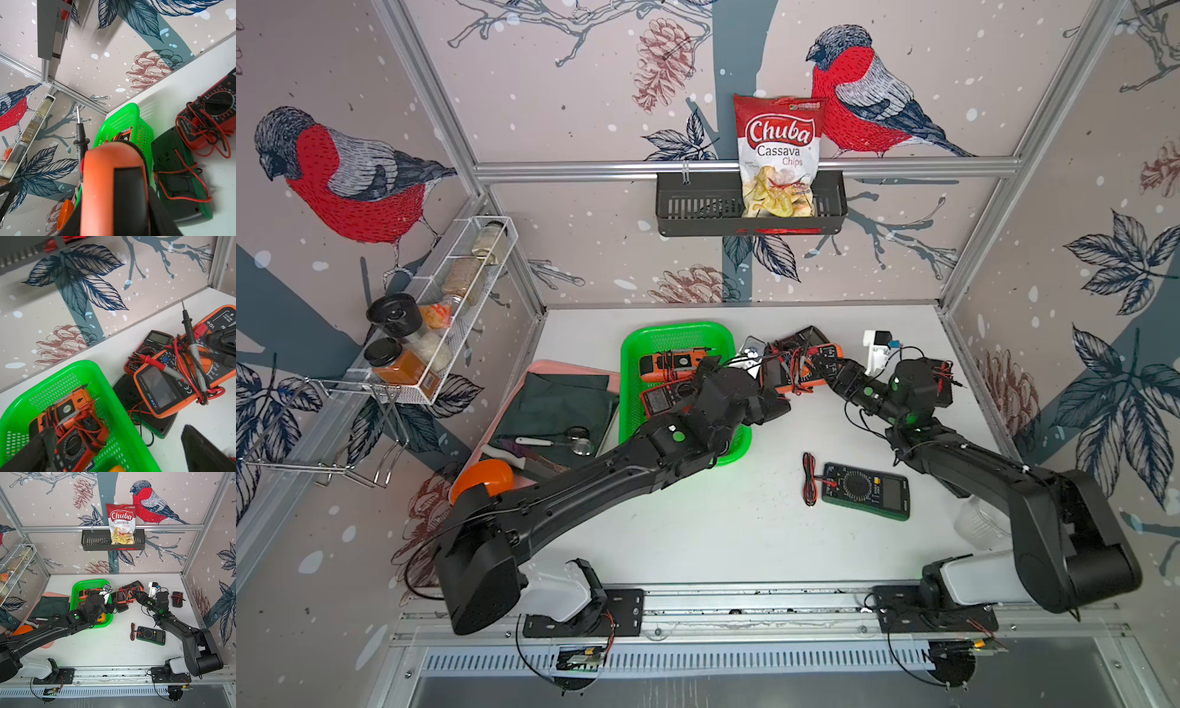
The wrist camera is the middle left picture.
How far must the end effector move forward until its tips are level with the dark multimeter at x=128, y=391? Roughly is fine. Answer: 220 millimetres
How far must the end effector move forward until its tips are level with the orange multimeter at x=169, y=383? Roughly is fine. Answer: 99 millimetres
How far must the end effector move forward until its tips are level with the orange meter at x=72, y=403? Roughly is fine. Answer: 210 millimetres
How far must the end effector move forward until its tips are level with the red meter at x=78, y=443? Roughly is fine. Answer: 115 millimetres
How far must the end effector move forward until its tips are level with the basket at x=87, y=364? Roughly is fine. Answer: 257 millimetres
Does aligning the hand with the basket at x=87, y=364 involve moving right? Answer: no
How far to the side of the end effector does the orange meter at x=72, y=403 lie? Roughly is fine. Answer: left by 126 millimetres
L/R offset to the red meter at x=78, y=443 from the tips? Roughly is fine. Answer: left by 85 millimetres
